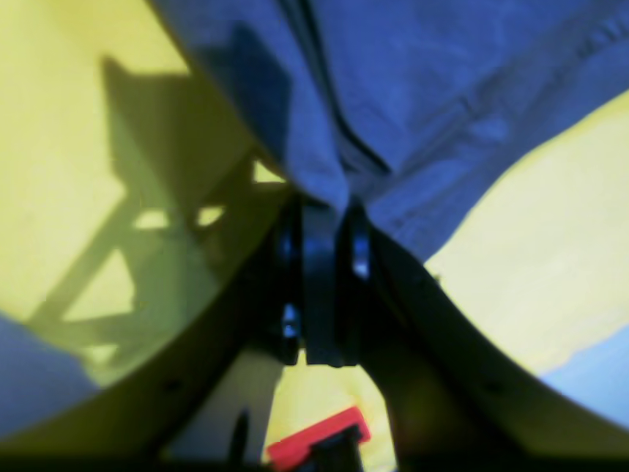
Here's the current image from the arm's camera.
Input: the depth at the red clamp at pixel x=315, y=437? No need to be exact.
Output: 0.21 metres
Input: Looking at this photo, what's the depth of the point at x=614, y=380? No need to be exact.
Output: 0.31 metres
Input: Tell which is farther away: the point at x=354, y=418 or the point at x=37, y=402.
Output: the point at x=354, y=418
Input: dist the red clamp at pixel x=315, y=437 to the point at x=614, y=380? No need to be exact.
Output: 0.26 metres
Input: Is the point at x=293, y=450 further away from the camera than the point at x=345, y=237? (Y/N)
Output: Y
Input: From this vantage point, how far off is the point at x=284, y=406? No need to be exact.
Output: 0.19 metres
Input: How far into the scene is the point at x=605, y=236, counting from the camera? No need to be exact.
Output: 0.19 metres
